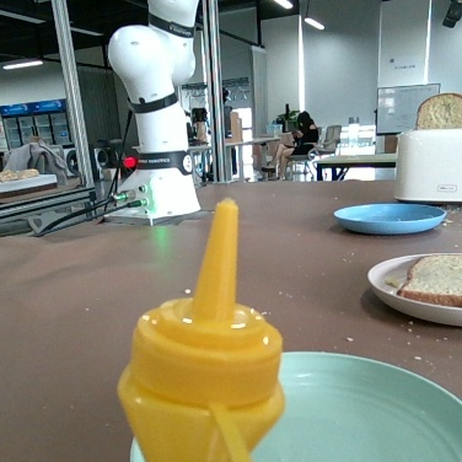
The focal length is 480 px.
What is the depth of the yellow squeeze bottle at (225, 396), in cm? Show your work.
True span ≈ 3.6 cm
Endpoints: (123, 407), (282, 391)
Span in pixels = √((282 − 123)² + (407 − 391)²) = 160 px
Distance from the camera = focal length × true span / span in pixels = 480 × 3.6 / 160 = 10.8 cm
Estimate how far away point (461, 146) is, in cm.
97.9
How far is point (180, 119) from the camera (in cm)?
105.2
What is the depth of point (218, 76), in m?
1.670
